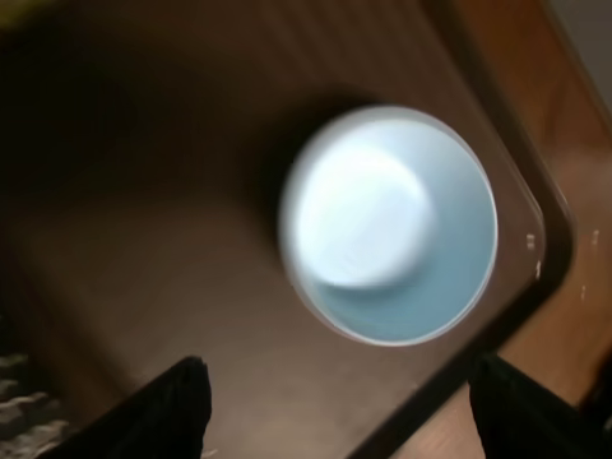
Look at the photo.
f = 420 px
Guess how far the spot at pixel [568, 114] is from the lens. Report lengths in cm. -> 29.7 cm from the camera.
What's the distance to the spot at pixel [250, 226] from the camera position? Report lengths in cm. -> Close to 23.8 cm.
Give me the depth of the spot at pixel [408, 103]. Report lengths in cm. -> 26.3 cm.
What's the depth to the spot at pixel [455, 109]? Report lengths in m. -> Depth: 0.272 m.
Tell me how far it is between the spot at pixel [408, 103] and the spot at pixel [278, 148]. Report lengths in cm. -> Somewhere around 9.1 cm.
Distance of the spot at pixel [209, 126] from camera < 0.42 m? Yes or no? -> Yes.
